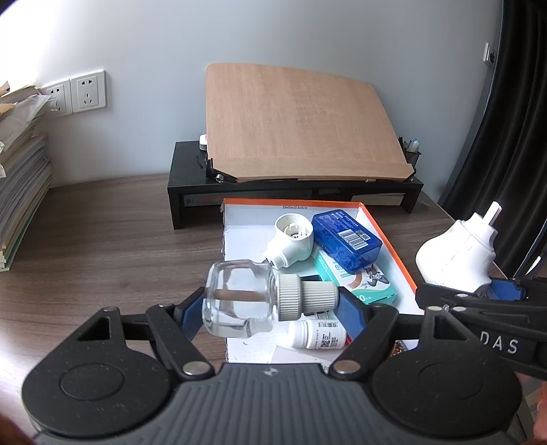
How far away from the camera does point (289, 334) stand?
249mm

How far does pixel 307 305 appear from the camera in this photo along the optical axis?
0.131 m

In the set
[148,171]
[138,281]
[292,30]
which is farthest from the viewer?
[148,171]

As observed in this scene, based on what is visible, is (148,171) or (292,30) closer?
(292,30)

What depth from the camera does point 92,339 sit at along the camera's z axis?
6.9cm

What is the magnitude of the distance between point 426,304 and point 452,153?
2.916 feet

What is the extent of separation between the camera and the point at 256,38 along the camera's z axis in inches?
15.99

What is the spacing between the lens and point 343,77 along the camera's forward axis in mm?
494

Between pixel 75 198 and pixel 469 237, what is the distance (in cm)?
62.9

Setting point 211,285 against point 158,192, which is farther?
point 158,192

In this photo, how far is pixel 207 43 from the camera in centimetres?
39.0

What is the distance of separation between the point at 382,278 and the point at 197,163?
0.337 m

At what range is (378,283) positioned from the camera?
0.984 ft

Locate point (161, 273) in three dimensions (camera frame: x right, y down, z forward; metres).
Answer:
(-0.148, 0.053, 0.317)

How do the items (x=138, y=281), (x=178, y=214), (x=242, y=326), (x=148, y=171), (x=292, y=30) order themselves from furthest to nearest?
(x=148, y=171), (x=292, y=30), (x=178, y=214), (x=138, y=281), (x=242, y=326)

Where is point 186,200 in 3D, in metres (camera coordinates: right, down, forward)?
(-0.150, -0.058, 0.429)

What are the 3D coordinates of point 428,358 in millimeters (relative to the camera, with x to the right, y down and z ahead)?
(45, 36, 57)

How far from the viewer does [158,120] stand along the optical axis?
46.3cm

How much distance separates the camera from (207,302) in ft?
0.412

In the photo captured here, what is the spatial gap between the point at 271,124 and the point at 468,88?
0.761 metres

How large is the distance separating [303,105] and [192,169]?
237 mm

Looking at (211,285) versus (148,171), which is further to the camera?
(148,171)

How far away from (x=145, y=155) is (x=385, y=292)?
53.6 centimetres
